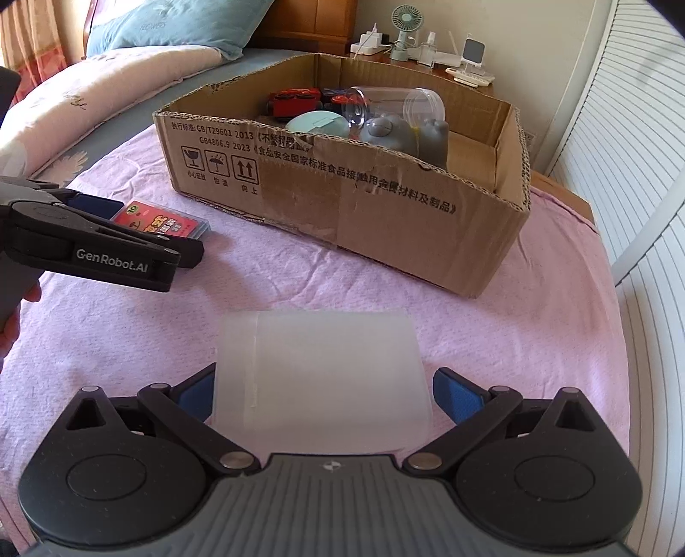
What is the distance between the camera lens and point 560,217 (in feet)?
0.862

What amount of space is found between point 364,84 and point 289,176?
244 millimetres

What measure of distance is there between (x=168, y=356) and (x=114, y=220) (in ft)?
0.432

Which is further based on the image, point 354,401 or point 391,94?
point 391,94

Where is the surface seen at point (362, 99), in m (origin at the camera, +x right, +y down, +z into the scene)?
(0.027, -0.170, 0.240)

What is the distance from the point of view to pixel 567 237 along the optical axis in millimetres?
247

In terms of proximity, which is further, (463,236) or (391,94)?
(391,94)

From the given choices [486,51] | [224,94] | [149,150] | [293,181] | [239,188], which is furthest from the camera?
[486,51]

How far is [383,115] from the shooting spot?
0.672ft

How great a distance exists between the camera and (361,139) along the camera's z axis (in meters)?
0.210

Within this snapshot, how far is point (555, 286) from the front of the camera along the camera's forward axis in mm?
209

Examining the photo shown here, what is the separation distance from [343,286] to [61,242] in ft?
0.497

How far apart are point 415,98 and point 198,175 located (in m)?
0.209

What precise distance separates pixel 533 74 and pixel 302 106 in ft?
3.542

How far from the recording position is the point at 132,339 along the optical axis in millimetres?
160

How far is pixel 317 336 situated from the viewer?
0.384 ft

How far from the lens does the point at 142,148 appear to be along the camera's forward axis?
0.290m

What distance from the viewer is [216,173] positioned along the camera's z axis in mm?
199

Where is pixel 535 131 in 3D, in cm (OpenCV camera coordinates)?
(78.3, -62.4, 92.1)

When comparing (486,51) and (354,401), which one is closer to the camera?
(354,401)

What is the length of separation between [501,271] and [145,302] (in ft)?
0.807

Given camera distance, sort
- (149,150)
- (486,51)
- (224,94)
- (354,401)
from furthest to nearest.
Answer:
1. (486,51)
2. (149,150)
3. (224,94)
4. (354,401)

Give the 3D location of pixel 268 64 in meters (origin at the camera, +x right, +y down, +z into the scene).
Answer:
(-0.181, -0.658, 0.728)
